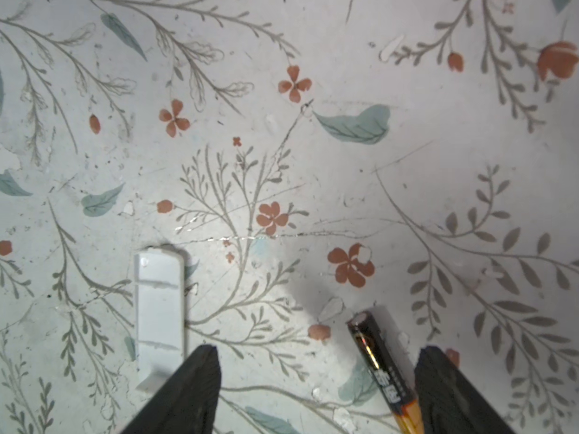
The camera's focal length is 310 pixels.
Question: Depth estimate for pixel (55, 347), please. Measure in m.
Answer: 0.18 m.

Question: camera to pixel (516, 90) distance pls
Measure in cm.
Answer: 9 cm.

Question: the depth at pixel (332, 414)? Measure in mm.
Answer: 132 mm.

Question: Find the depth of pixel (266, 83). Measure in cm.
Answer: 12 cm.

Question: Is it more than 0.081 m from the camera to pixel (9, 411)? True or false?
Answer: True.

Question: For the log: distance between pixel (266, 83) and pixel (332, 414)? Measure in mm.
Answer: 127 mm.

